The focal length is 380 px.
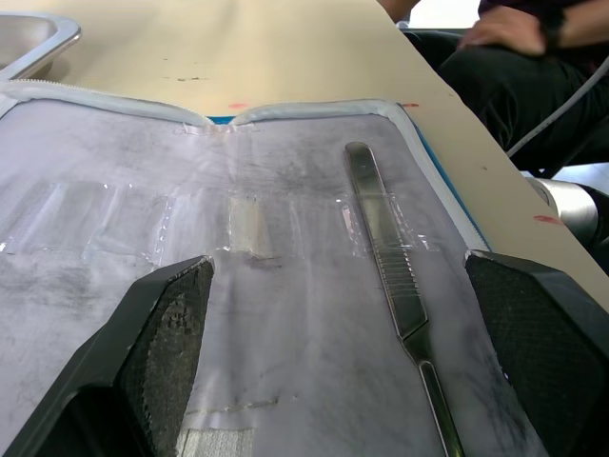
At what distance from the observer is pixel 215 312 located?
0.101 m

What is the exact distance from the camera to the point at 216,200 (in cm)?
13.5

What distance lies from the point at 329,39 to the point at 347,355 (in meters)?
0.268

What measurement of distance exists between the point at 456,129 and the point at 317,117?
0.232 ft

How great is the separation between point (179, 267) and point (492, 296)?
75mm

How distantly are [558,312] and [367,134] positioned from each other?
0.119 meters

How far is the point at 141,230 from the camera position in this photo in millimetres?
122

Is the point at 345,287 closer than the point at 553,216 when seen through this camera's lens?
Yes

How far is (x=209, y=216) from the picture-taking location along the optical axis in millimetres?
128

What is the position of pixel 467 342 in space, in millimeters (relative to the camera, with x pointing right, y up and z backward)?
(41, -29, -94)

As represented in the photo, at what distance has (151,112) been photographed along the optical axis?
0.177m

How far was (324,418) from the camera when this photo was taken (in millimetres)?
81

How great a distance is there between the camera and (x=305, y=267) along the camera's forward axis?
0.113 meters

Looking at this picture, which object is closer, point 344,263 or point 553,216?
point 344,263

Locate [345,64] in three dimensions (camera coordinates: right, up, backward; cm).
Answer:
(2.8, 11.0, -25.4)

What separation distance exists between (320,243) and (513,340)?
0.060 m

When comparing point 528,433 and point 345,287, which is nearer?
point 528,433

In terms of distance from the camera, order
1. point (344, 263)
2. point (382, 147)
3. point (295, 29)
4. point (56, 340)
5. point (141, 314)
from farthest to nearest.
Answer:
1. point (295, 29)
2. point (382, 147)
3. point (344, 263)
4. point (56, 340)
5. point (141, 314)

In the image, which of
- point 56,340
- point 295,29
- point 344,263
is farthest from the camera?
point 295,29

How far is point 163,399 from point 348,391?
0.131 ft

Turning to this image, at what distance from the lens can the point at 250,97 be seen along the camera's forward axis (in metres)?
0.209

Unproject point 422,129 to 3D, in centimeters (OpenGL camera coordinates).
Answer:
(5.9, 4.9, -18.6)

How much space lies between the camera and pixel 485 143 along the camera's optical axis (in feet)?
0.587
